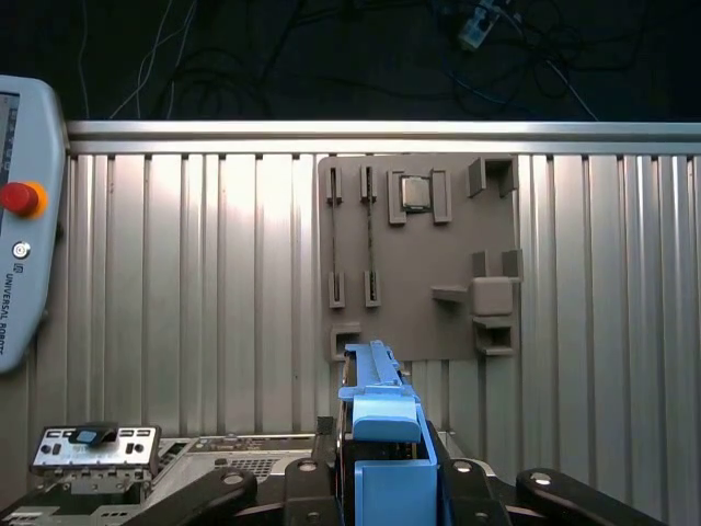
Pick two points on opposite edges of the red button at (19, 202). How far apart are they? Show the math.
Real size ≈ 3.0 cm
Opposite edges: (19, 183), (19, 215)
Size in the image = 215 - 183 = 32 px
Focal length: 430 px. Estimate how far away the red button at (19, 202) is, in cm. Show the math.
Distance from the camera = focal length · real size / size in the image = 430 · 3.0 / 32 = 40.3 cm
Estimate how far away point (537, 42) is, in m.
1.302
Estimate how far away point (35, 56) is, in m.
1.285
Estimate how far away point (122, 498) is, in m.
0.320
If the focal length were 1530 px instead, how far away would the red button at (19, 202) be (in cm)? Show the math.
Distance from the camera = focal length · real size / size in the image = 1530 · 3.0 / 32 = 143.4 cm
